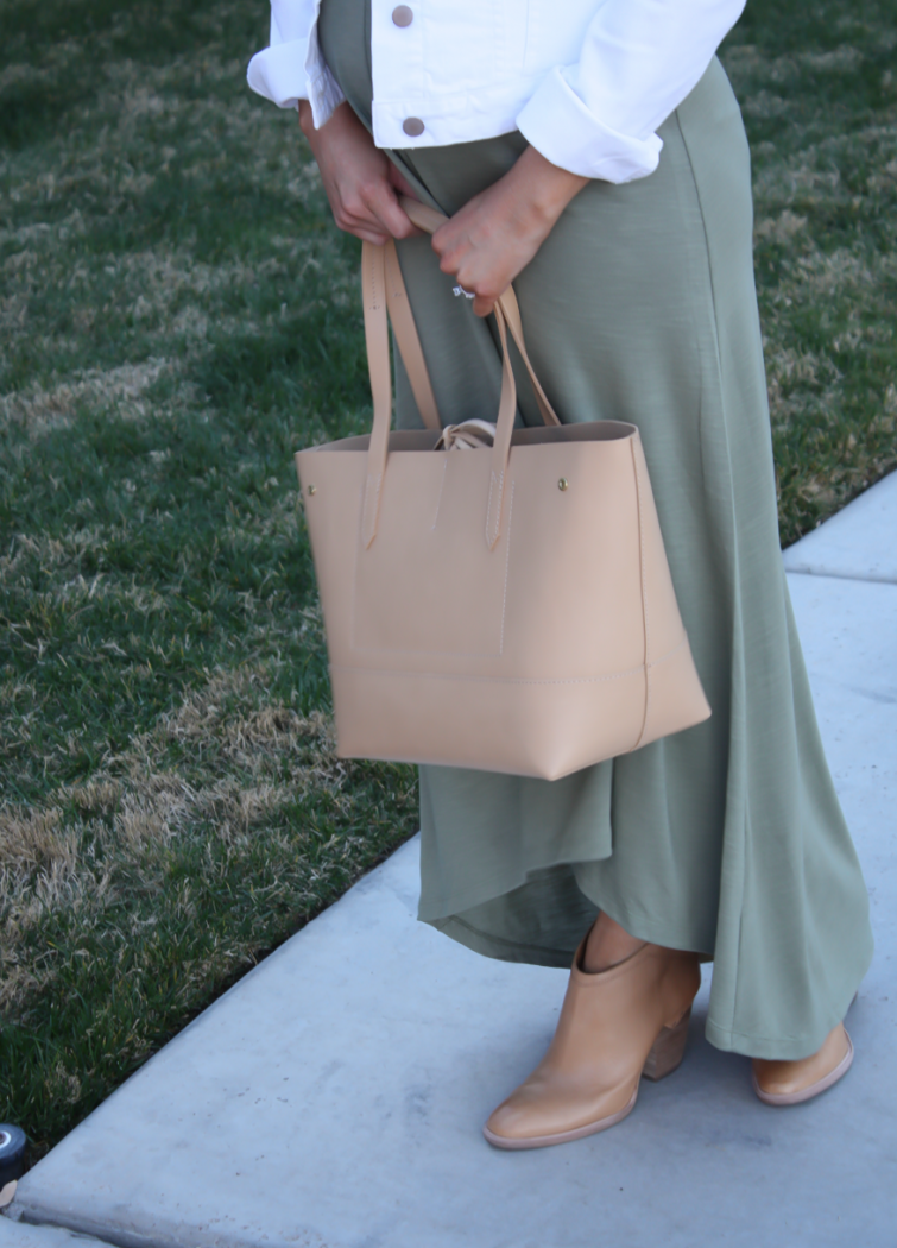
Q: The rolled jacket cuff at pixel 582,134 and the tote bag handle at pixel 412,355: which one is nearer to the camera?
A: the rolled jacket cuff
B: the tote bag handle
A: A
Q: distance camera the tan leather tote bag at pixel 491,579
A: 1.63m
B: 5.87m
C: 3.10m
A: A
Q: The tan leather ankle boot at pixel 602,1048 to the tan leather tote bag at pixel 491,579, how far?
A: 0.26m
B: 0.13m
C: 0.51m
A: C
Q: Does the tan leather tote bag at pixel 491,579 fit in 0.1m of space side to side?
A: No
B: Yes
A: A
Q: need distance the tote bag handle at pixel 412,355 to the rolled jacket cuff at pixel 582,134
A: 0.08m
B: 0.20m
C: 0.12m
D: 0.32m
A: D
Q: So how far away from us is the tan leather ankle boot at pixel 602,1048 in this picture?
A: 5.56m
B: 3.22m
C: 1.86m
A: C
